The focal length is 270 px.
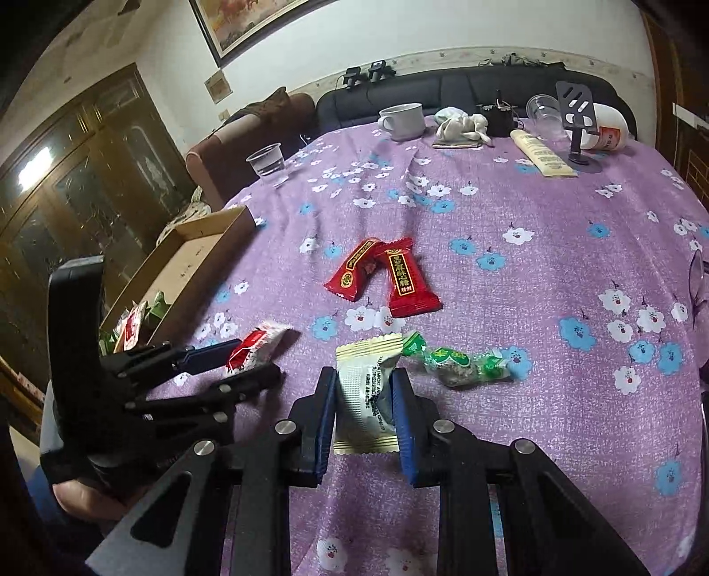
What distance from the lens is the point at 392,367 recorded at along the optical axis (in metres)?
0.116

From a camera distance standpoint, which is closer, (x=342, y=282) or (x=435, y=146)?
(x=342, y=282)

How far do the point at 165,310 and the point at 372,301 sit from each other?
0.238 m

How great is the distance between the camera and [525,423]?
0.380 ft

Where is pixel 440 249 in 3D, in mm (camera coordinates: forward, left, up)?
(224, -67, 47)

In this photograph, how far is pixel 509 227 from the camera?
215 mm

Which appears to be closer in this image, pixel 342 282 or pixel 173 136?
pixel 342 282

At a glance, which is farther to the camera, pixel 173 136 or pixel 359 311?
pixel 173 136

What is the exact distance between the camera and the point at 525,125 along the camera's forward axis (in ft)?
1.174

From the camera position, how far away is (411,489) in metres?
0.114

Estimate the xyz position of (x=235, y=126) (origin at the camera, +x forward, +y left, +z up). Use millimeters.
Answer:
(1154, 705, 994)

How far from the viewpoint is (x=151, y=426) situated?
0.299 feet

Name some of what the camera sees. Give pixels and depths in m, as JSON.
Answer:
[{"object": "cream packet", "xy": [366, 399], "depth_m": 0.110}, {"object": "worktop", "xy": [532, 310], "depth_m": 0.158}]

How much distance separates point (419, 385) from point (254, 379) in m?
0.105

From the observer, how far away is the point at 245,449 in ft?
0.223

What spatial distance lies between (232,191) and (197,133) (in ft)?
6.422

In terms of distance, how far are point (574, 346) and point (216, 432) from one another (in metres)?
0.207

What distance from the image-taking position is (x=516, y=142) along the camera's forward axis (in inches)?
12.46
